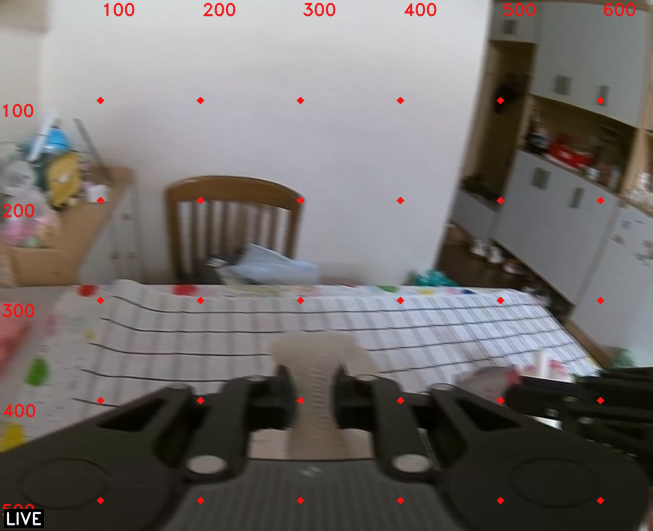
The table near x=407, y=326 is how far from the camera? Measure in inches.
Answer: 23.4in
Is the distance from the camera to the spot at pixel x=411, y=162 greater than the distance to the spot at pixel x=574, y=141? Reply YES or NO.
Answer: NO
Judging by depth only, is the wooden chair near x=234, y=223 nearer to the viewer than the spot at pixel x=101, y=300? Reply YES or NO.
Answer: NO
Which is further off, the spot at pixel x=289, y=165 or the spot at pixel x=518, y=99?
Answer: The spot at pixel x=518, y=99
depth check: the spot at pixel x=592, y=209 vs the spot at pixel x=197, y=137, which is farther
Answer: The spot at pixel x=592, y=209
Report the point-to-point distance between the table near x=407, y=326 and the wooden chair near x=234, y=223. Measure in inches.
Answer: 30.7in
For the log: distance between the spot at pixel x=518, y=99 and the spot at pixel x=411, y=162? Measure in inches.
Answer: 82.4in
